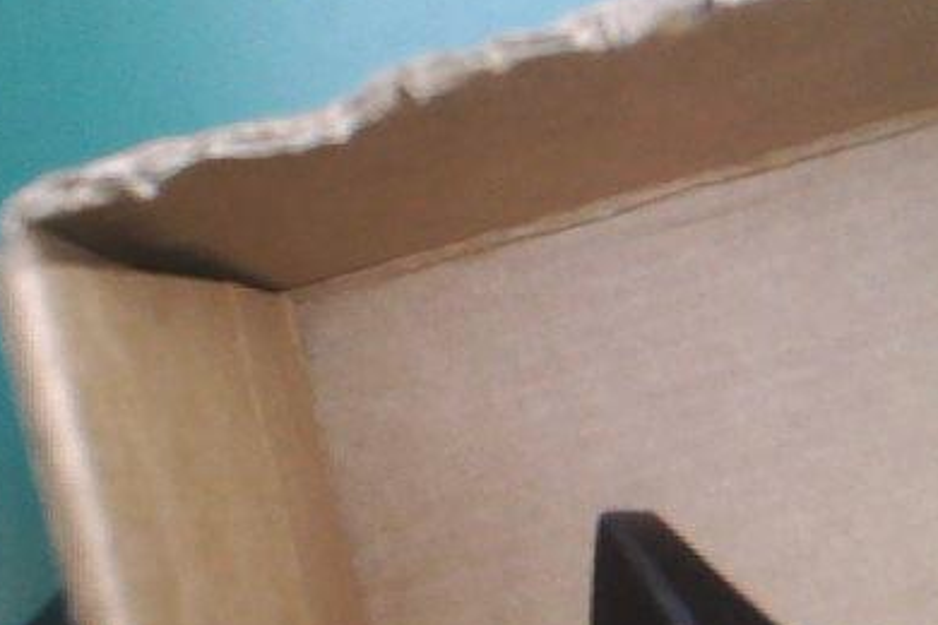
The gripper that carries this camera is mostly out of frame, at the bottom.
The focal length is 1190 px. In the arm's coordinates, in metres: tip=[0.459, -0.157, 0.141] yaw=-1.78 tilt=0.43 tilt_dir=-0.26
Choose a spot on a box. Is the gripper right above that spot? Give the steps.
Box: pixel (763, 253)
Spot straight below the gripper: (382, 530)
Gap right in the picture ~ 0.057 m
Gap up in the picture ~ 0.040 m
Picture right, in the arm's axes = (cos(yaw), sin(yaw)) = (cos(-1.78), sin(-1.78)) = (-0.208, -0.978)
Picture up, in the arm's axes = (-sin(yaw), cos(yaw)) = (0.978, -0.208)
Move = gap right * picture right + gap up * picture up = 0.057 * (-0.208, -0.978) + 0.040 * (0.978, -0.208) = (0.027, -0.064) m
New position = tip + move = (0.459, -0.157) + (0.027, -0.064) = (0.486, -0.221) m
Length of the move = sqrt(0.027**2 + (-0.064)**2) = 0.069 m
Lined up (within 0.02 m)? 0.069 >= 0.02, so no
